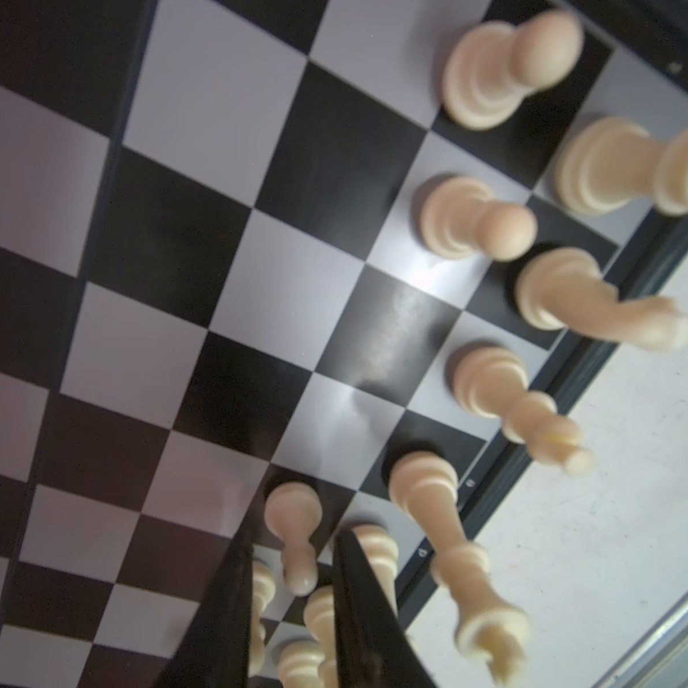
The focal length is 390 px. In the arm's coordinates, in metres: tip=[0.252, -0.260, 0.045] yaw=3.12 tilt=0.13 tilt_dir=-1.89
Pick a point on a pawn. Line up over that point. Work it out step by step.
Pawn: at (292, 506)
Where the gripper would land: (284, 564)
Offset right in the image ≈ 0.002 m
Offset up in the image ≈ 0.007 m
Image right, in the arm's axes = (cos(yaw), sin(yaw)) = (cos(3.12), sin(3.12)) = (-1.000, 0.022)
Image up, in the arm's axes = (-sin(yaw), cos(yaw)) = (-0.022, -1.000)
Move = offset right · image right + offset up · image up = 0.002 · (-1.000, 0.022) + 0.007 · (-0.022, -1.000) = (-0.002, -0.007) m
New position = tip + move = (0.252, -0.260) + (-0.002, -0.007) = (0.250, -0.267) m
Distance to move = √((-0.002)² + (-0.007)²) = 0.007 m
Lined up to begin with (within 0.02 m)? 0.007 < 0.02, so yes
